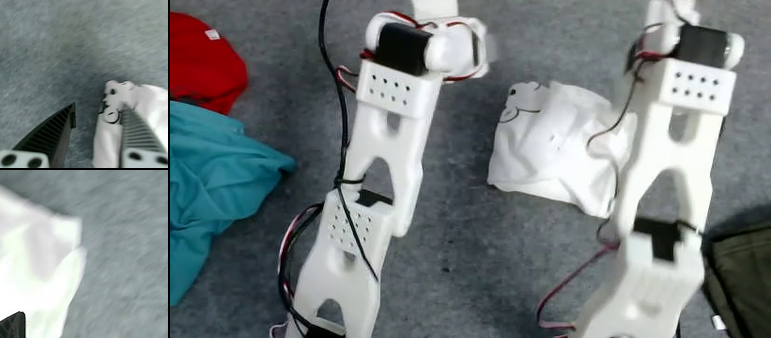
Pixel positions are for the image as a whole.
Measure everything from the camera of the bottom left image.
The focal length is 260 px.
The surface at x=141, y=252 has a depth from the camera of 25.8 cm.
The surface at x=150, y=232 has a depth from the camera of 25.8 cm.
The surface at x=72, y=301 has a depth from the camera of 24.8 cm.
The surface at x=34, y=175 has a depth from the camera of 23.4 cm.
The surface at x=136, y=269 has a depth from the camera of 25.8 cm.
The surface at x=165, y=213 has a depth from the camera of 25.9 cm.
